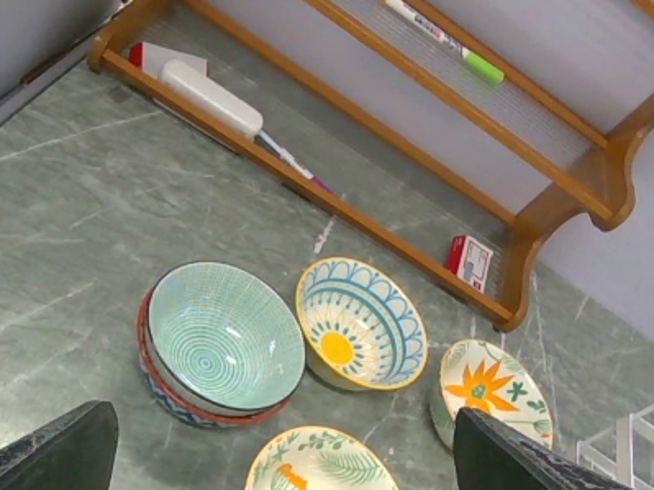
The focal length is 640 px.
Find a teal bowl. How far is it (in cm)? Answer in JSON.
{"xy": [227, 335], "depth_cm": 45.0}
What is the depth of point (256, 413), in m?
0.410
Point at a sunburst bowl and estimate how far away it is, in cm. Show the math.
Location: (361, 323)
Edges: (346, 257), (375, 388)
Apparent size = √((375 − 346)² + (388 − 257)²) = 134 px
True size ≈ 11.2 cm
Depth = focal length × true size / apparent size = 640 × 11.2 / 134 = 53.5 cm
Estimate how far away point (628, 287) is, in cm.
79.8
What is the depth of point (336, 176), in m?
0.683
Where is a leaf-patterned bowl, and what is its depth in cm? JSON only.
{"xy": [481, 377], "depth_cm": 58.6}
